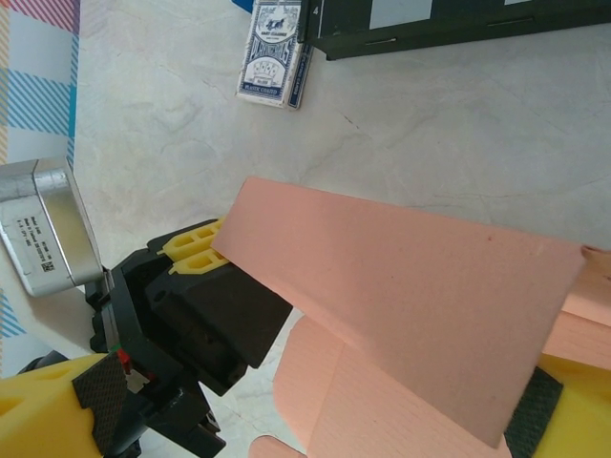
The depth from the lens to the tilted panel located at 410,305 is 3.5 inches.
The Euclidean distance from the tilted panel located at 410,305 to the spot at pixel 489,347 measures 0.8 inches.
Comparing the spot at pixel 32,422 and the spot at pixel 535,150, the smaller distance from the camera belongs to the spot at pixel 32,422.
